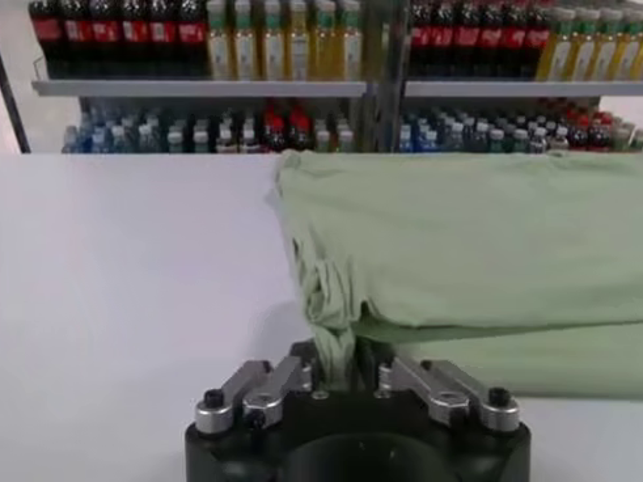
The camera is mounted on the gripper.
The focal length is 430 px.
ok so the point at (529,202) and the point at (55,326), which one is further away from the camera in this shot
The point at (529,202).

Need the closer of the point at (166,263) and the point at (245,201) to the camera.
The point at (166,263).

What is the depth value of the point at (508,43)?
Around 1239 mm.

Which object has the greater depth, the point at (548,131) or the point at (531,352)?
The point at (548,131).

